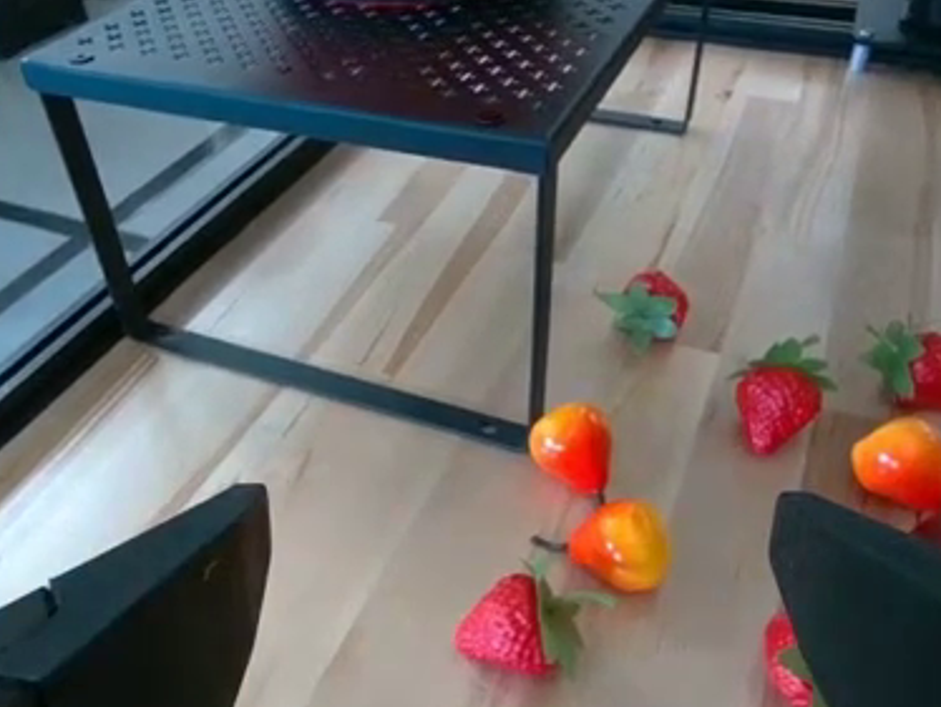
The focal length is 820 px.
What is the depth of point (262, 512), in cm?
10.4
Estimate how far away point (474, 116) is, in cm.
26.2
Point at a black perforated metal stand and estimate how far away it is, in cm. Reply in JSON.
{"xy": [469, 79], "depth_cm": 28.4}
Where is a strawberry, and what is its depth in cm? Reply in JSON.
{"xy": [783, 378], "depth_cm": 32.6}
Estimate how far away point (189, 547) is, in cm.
8.5
